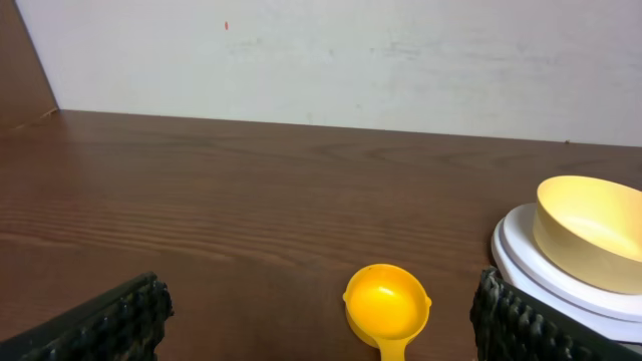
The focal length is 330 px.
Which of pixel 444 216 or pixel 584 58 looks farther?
pixel 584 58

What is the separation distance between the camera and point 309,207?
1.284 feet

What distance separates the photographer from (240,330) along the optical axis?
254mm

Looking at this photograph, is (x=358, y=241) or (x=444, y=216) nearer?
(x=358, y=241)

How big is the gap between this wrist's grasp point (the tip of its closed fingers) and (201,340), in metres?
0.196

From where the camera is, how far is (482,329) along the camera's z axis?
3.78 inches

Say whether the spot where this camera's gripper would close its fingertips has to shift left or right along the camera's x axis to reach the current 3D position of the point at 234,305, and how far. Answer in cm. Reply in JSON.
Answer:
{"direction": "left", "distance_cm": 7.4}

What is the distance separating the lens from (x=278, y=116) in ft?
1.965

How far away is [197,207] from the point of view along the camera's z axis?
0.382 meters

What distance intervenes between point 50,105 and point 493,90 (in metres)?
0.793

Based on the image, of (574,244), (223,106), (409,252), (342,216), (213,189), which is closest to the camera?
(574,244)

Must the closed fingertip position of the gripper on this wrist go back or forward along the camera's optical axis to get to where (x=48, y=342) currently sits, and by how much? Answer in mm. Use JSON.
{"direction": "back", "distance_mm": 37}

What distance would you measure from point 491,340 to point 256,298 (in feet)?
0.731

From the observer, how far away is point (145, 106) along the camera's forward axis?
60.3cm

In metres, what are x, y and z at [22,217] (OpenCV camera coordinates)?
(-0.330, 0.039, 0.353)

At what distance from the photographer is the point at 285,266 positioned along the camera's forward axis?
312 mm

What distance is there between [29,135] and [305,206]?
48.0 cm

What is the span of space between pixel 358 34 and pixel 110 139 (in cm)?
43.2

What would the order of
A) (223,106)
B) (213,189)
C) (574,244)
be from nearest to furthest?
1. (574,244)
2. (213,189)
3. (223,106)

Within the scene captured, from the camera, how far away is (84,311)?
0.224ft

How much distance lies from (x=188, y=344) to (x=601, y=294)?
0.320 meters

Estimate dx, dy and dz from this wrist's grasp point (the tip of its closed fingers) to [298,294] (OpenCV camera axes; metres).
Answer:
(-0.021, 0.065, 0.189)

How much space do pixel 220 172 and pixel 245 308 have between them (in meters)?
0.228

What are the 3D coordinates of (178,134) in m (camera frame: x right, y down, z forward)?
(-0.245, -0.078, 0.547)

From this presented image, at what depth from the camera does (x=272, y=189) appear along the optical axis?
1.384 feet

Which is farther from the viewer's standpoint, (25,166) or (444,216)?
(25,166)

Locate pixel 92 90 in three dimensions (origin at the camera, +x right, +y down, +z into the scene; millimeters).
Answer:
(-424, -167, 593)
